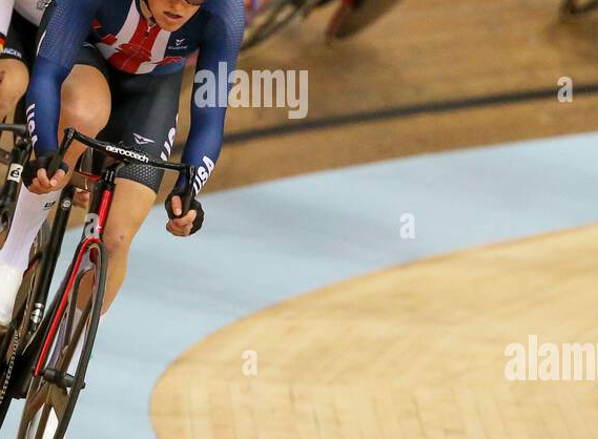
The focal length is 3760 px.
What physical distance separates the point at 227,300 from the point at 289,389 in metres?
1.15

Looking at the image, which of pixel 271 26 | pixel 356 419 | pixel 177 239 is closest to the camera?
pixel 356 419

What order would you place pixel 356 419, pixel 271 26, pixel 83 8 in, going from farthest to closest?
1. pixel 271 26
2. pixel 356 419
3. pixel 83 8

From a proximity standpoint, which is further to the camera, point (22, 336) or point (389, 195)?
point (389, 195)

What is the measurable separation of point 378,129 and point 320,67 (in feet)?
2.07

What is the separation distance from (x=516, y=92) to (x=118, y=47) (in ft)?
22.7

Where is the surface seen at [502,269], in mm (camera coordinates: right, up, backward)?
(683, -167, -12625)

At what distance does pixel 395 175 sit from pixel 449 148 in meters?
0.54

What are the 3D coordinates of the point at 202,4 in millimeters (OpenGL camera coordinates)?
(-206, 458, -8021)

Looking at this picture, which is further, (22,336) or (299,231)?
(299,231)

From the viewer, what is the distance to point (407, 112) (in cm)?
1456

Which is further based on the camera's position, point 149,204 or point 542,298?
point 542,298

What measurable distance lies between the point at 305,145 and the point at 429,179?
0.49 m

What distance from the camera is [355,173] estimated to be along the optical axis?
13.8m

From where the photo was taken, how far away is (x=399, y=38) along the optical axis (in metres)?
15.3

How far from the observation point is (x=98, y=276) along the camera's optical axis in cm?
789

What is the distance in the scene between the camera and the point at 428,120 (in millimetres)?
14534

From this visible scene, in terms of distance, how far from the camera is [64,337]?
8.08m

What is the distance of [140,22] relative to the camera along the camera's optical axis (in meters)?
8.04

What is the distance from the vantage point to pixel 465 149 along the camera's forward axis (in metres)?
14.3

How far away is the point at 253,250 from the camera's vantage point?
12512mm

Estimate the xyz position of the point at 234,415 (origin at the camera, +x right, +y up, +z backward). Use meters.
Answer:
(-0.18, -0.54, -10.33)

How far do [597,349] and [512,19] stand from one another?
451 centimetres
